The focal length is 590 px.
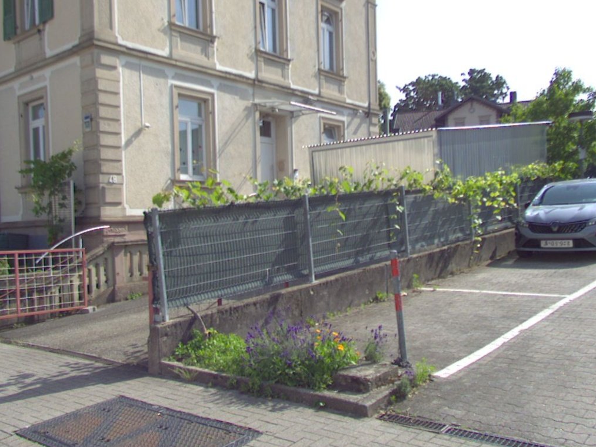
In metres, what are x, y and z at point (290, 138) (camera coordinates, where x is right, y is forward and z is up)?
(-0.23, 17.33, 2.42)

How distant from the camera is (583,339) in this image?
228 inches

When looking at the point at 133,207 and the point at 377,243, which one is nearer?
the point at 377,243

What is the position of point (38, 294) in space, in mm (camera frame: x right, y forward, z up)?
(-4094, 8963, -1098)

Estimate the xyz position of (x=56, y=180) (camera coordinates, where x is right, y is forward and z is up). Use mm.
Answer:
(-5033, 11892, 867)

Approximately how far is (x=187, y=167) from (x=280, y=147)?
144 inches

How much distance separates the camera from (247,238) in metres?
6.81

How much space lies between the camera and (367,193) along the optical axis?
8.89m

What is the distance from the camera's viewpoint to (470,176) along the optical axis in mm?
11411

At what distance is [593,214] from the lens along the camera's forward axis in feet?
35.9

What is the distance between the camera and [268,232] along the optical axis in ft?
23.4

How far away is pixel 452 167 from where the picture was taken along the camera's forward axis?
1062 centimetres

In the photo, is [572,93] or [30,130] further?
[572,93]

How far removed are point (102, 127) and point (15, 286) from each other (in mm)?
3653

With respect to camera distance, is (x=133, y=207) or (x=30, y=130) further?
(x=30, y=130)

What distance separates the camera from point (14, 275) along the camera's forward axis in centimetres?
1053

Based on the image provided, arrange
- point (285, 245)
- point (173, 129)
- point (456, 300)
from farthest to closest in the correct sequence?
point (173, 129) > point (456, 300) > point (285, 245)

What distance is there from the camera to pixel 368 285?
8514 millimetres

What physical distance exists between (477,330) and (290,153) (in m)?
11.5

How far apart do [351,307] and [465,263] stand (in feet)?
12.4

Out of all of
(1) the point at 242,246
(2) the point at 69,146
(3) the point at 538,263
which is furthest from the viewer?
(2) the point at 69,146

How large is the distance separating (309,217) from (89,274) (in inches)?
175

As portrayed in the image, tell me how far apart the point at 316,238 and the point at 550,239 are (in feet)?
17.9
